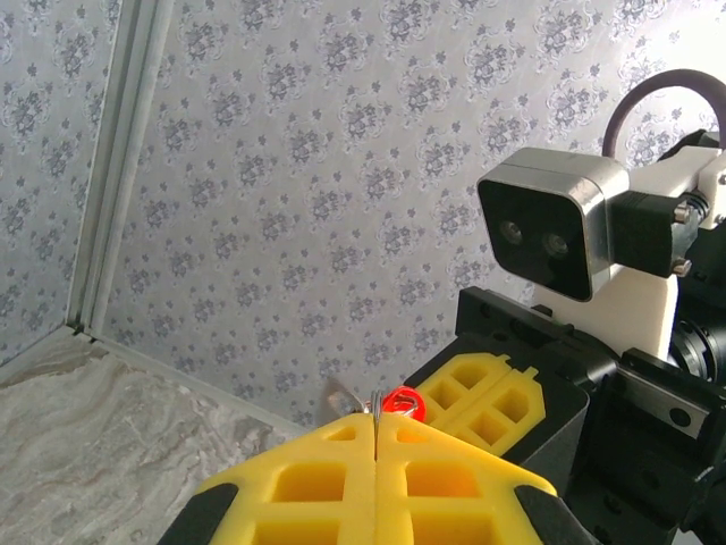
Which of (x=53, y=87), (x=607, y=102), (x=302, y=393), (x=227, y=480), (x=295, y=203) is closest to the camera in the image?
(x=227, y=480)

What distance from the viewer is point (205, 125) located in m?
0.618

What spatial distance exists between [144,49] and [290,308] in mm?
413

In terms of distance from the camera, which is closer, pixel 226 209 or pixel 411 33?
pixel 411 33

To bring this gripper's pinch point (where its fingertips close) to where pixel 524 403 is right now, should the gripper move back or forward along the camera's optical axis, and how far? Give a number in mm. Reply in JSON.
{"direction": "forward", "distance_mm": 48}

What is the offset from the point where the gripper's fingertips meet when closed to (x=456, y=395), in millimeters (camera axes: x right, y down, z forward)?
(28, 6, 57)

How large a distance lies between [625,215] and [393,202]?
51.4 centimetres

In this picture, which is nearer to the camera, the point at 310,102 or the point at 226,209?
the point at 310,102

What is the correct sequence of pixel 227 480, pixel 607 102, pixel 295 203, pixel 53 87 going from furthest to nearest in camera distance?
pixel 295 203 → pixel 607 102 → pixel 53 87 → pixel 227 480

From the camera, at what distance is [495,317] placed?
18.4 cm

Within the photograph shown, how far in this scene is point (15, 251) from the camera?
555mm

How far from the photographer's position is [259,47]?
1.865 ft

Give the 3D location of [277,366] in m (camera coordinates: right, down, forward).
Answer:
(-0.158, 0.161, 0.774)

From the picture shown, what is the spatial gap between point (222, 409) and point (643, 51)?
29.96 inches

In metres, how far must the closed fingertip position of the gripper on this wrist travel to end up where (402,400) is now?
0.035

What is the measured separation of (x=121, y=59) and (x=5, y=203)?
0.744 ft

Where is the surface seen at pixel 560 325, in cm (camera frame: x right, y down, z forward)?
(7.4, 2.0, 17.0)

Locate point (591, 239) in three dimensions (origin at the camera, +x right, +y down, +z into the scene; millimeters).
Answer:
(65, -10, 129)

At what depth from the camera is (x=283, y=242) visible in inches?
26.66

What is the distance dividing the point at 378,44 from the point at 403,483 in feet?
1.901

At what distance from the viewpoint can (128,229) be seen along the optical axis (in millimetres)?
700

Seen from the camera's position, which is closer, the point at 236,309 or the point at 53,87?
the point at 53,87

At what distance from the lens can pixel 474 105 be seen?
22.28 inches

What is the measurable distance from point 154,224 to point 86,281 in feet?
0.510

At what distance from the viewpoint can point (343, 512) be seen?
58 millimetres

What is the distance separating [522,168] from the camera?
14.3 centimetres

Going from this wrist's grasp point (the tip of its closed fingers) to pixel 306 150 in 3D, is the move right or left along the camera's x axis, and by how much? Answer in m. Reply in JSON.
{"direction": "left", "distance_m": 0.087}
